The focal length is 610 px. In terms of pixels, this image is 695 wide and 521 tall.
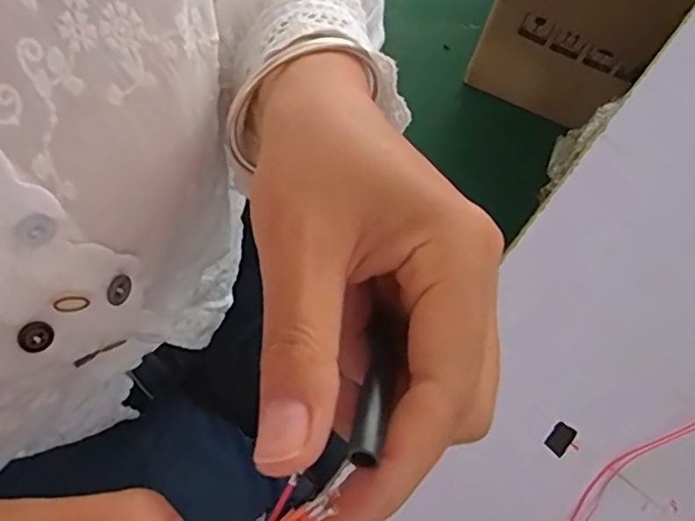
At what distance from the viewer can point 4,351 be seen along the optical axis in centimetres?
22.5

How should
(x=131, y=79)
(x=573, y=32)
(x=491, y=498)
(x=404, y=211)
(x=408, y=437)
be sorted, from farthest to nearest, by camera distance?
(x=573, y=32) → (x=491, y=498) → (x=131, y=79) → (x=404, y=211) → (x=408, y=437)

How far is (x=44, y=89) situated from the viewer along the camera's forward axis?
0.19 meters

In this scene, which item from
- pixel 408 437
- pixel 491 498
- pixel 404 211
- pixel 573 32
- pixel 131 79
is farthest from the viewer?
pixel 573 32

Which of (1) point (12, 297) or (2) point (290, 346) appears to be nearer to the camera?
(2) point (290, 346)

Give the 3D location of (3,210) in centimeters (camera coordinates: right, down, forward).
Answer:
(-11.1, -1.6, 19.8)

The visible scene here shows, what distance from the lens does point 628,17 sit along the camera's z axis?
95.1 cm

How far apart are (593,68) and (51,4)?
1122 mm

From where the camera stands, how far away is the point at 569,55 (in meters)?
1.14

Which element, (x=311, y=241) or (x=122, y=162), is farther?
(x=122, y=162)

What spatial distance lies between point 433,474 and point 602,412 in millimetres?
107

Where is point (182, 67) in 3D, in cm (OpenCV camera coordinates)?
(-5.9, -6.9, 21.9)

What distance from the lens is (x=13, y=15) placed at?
17.6 cm

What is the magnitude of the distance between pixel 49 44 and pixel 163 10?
0.04 metres

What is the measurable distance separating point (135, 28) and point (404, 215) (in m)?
0.11

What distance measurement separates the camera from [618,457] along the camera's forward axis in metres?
0.34

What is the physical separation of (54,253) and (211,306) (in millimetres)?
260

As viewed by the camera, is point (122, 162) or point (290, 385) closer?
point (290, 385)

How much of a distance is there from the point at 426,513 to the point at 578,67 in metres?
1.03

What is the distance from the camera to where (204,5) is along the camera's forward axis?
0.736ft

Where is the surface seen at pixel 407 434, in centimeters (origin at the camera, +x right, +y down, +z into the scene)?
(1.5, 4.3, 15.0)

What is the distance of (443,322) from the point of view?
161 millimetres

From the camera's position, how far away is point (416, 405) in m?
0.15
